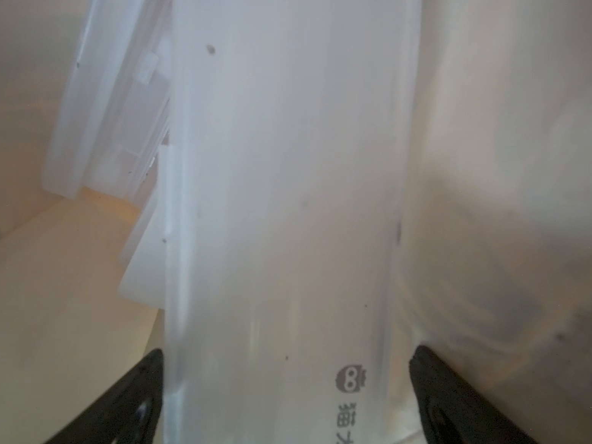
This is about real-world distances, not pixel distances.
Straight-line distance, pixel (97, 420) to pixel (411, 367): 4.0 inches.
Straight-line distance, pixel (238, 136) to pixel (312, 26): 1.7 inches.
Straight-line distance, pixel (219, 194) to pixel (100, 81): 5.3 inches.
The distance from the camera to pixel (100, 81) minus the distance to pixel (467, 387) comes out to 3.0 inches.
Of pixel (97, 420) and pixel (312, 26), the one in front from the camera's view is pixel (97, 420).
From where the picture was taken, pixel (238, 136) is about 3.3 inches away.
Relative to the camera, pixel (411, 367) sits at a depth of 4.0 inches.
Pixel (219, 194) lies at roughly 3.4 inches from the camera.
